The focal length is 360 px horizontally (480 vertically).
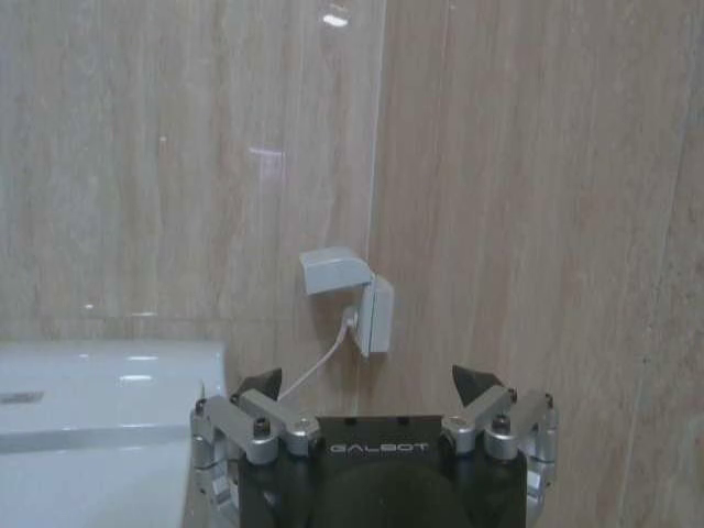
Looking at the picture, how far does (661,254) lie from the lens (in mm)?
181

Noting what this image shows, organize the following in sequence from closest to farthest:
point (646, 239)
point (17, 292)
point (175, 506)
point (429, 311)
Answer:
point (646, 239) → point (175, 506) → point (429, 311) → point (17, 292)

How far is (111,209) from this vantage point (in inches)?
21.63

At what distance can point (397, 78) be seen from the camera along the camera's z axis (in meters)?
0.539

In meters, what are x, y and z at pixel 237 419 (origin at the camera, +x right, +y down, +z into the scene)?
(-0.043, 0.040, 0.129)

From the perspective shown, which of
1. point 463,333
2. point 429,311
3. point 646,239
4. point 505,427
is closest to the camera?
point 505,427

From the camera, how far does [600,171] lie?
8.48 inches

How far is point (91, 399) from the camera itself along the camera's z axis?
371 millimetres

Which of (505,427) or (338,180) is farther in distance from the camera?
(338,180)

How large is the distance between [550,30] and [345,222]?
36.3cm

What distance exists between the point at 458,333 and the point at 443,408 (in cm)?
6.7

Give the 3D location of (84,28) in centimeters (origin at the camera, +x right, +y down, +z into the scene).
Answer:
(-39.9, -26.8, 51.8)

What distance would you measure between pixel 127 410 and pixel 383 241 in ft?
1.216

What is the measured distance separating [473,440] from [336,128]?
498 mm

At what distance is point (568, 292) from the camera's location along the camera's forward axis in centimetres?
23.4

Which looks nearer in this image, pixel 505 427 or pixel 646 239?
pixel 505 427

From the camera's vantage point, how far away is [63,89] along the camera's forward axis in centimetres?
52.3

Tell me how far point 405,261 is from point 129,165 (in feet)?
1.431

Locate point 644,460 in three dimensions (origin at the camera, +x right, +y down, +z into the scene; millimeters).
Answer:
(150, 74, 185)

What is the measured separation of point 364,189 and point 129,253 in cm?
38.1

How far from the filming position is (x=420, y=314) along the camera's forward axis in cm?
43.8

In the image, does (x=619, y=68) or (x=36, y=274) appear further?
(x=36, y=274)

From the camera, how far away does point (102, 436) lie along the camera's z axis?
33.0 cm
